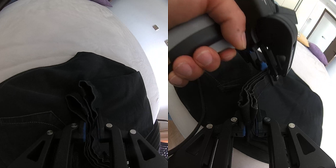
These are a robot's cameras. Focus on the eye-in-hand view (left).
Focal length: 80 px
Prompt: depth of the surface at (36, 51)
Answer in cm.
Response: 12.0 centimeters

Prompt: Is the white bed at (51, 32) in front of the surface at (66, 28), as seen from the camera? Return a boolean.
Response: True

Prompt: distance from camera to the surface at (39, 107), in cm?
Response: 10.4 centimeters

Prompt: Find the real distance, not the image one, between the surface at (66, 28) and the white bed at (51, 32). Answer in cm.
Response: 4.7 centimeters

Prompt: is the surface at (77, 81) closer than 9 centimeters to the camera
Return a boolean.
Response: False

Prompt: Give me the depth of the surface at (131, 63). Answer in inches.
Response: 10.6 inches

